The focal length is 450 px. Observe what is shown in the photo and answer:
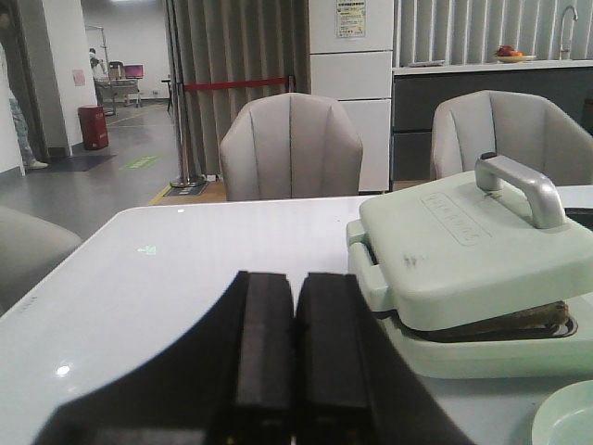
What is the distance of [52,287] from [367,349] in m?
0.63

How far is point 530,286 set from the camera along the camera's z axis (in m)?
0.34

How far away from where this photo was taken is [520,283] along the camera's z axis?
1.117 ft

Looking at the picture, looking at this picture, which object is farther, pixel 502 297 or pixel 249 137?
pixel 249 137

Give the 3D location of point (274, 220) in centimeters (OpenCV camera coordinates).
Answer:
(-4.2, 3.4, 83.1)

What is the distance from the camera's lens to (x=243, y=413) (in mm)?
70

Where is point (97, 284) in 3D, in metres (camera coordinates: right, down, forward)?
(-0.269, 0.111, 0.616)

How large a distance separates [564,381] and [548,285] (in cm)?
10.2

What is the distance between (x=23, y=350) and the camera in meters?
0.47

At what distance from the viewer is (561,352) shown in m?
0.36

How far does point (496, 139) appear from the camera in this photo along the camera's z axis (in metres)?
1.41

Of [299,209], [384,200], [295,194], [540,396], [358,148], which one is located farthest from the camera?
[295,194]

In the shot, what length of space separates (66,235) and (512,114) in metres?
1.26

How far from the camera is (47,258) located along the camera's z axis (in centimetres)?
72.7

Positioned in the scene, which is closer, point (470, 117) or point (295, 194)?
point (470, 117)

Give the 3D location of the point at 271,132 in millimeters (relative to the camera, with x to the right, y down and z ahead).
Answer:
(-96, -253, 1647)

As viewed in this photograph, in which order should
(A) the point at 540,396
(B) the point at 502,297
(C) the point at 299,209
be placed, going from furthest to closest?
1. (C) the point at 299,209
2. (A) the point at 540,396
3. (B) the point at 502,297

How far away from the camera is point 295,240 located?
735 millimetres

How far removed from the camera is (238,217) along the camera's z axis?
85.8 cm

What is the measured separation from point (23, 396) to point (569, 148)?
1410 millimetres

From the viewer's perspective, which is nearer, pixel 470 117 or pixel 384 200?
pixel 384 200

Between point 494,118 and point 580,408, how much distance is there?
3.958 feet
